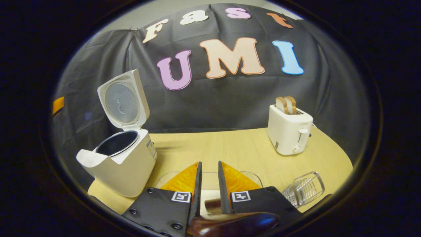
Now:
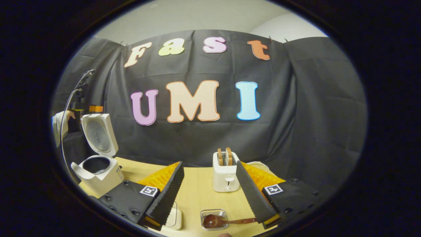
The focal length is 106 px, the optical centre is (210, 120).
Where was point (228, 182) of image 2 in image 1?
[299, 137]
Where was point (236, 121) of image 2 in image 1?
[282, 75]
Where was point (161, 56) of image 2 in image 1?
[184, 24]
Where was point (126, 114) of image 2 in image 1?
[154, 83]
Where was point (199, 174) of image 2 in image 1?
[252, 138]
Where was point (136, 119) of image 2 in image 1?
[167, 86]
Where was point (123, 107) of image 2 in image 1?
[149, 78]
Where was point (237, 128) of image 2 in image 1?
[284, 82]
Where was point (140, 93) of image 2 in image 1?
[169, 58]
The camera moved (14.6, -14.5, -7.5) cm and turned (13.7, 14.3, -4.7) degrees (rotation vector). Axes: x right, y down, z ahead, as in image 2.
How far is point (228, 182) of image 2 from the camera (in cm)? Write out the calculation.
Same point in image 1: (299, 137)
Lens distortion: too large to triangulate
Depth by eye ≈ 37.3 cm
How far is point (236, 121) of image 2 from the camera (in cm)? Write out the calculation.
Same point in image 1: (282, 75)
Lens distortion: too large to triangulate
Depth by eye ≈ 71.7 cm
